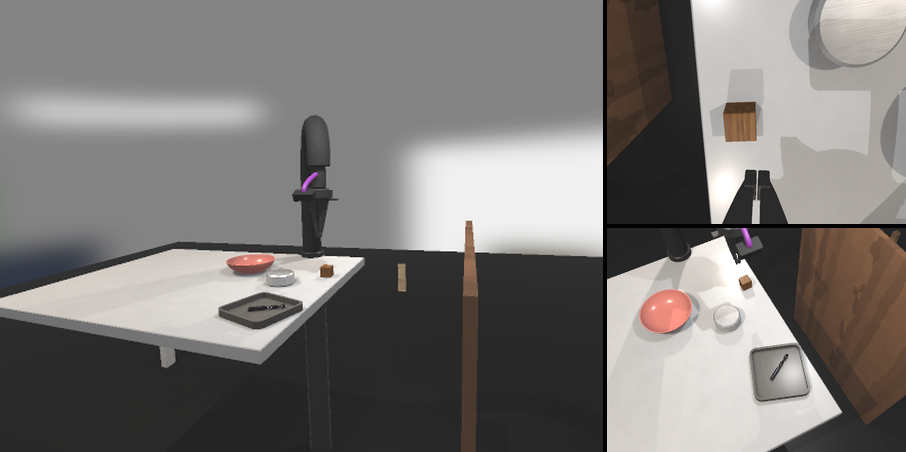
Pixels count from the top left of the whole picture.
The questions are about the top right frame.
Compare the depth of the block at (740,121) and pixel (616,216). Which is farther?
(1) the block at (740,121)
(2) pixel (616,216)
(2)
the depth at the can at (856,29)?
(1) 7.4 centimeters
(2) 12.3 centimeters
(3) 20.5 centimeters
(4) 4.4 centimeters
(3)
Along the viewing direction, how far away is pixel (813,36)?
(1) 41.7 centimeters
(2) 21.8 centimeters
(2)
Check whether the distance from the camera to pixel (865,25) exceeds 36 centimeters.
(1) Yes
(2) No
(2)
